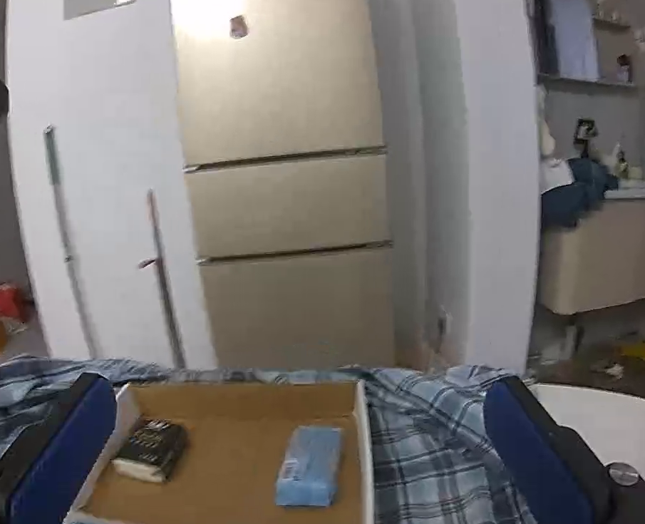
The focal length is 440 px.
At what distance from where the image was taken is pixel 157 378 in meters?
0.46

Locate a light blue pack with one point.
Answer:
[310,465]

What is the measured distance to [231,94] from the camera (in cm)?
104.9

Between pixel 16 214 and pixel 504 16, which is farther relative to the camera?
pixel 16 214

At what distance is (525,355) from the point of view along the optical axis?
1402 mm

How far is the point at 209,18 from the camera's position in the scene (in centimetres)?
98.9

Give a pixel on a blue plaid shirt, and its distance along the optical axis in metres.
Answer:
[440, 495], 0.311 metres

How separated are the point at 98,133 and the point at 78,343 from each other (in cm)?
96.1

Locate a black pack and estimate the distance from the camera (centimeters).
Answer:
[153,449], 34.7 centimeters

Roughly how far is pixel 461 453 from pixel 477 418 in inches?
1.45

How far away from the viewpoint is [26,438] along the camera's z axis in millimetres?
72

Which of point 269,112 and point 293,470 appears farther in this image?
point 269,112

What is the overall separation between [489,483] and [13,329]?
10.087 feet

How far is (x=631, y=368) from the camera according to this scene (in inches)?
63.65

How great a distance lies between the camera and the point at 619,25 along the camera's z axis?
4.797 ft

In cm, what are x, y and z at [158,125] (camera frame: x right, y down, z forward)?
(-62.8, -52.5, 154.9)

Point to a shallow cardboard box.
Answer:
(241, 488)

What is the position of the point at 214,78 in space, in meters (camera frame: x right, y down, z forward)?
(-0.273, -0.474, 1.034)

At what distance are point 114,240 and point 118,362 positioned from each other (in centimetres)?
132.7

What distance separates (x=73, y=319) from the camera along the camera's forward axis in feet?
5.71

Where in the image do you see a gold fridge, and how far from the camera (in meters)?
(284, 132), 1.082 meters
